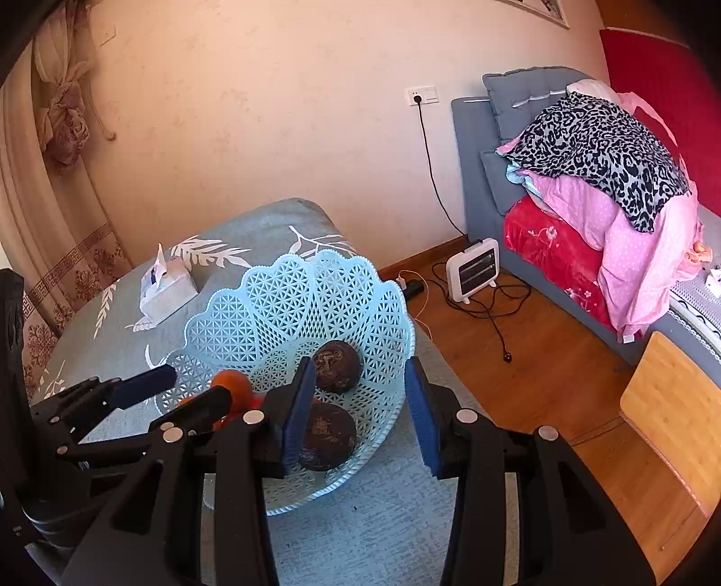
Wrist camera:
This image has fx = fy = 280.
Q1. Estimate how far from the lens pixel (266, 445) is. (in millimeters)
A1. 68 mm

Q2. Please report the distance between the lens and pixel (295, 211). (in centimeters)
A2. 50.2 cm

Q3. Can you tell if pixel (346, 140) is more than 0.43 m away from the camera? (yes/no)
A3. Yes

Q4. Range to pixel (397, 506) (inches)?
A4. 5.0 in

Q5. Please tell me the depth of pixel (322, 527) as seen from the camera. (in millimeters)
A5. 127 mm

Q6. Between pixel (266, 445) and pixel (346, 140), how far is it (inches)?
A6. 48.7 in

